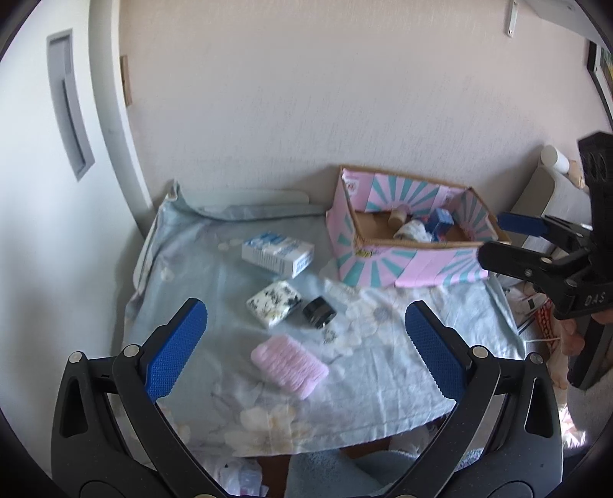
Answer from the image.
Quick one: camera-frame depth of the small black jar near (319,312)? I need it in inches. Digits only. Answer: 12.1
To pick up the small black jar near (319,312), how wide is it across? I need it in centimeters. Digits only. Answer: 3.8
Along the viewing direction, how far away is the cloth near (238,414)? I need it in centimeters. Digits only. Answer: 22.4
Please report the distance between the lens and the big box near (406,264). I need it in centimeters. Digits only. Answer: 31.9
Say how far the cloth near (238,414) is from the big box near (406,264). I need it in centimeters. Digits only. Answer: 30.3
